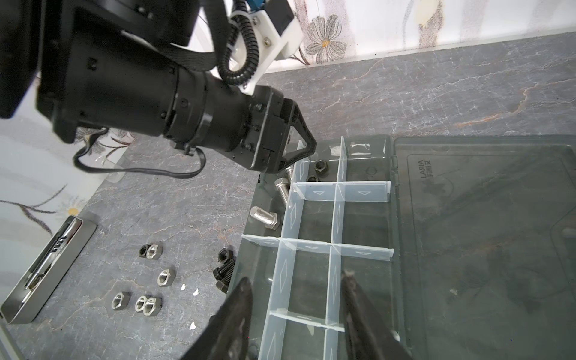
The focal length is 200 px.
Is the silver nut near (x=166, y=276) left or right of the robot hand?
Left.
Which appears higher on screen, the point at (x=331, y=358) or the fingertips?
The fingertips.
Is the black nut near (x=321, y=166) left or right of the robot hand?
Right.
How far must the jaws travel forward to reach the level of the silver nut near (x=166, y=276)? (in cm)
~18.0 centimeters.
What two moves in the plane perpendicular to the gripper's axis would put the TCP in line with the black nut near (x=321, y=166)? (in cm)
4.7 centimeters to the right / 5.5 centimeters down.
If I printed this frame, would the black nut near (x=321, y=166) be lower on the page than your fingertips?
No.
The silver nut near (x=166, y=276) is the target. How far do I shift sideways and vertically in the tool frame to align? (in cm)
22.3 centimeters to the left / 22.1 centimeters down.
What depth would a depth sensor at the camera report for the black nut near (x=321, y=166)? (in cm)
~34.4 centimeters.
